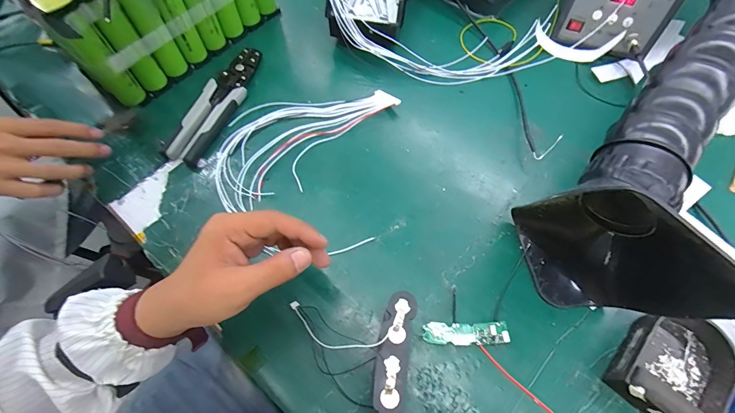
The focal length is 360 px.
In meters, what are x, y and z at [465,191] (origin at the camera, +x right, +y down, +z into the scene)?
(0.116, -0.018, 0.418)

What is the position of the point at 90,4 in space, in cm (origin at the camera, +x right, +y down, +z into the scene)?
(-27.3, -19.9, 35.1)

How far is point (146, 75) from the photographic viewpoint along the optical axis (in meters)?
0.449

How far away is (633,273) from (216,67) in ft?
1.824

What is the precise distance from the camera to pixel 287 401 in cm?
32.2

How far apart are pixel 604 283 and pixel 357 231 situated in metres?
0.250

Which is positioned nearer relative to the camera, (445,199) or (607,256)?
(607,256)

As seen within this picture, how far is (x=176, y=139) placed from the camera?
42.5 centimetres

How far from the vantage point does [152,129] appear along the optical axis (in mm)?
447

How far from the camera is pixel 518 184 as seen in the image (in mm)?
420

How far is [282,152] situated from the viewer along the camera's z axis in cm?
43.4

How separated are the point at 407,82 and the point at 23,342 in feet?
1.564

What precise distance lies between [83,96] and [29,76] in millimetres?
91

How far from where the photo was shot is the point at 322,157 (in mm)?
437

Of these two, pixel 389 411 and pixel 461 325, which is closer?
pixel 389 411

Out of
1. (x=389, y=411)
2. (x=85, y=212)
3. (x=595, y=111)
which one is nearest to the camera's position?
(x=389, y=411)

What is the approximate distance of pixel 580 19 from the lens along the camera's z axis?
493 millimetres

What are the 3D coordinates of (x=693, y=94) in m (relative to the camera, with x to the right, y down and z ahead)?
(0.306, -0.105, 0.334)

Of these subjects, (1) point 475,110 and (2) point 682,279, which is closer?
(2) point 682,279

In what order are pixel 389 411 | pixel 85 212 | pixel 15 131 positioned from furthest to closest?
pixel 85 212
pixel 15 131
pixel 389 411

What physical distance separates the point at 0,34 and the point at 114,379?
516 millimetres

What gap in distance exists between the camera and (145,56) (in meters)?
0.435

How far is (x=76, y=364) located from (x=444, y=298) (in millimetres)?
311
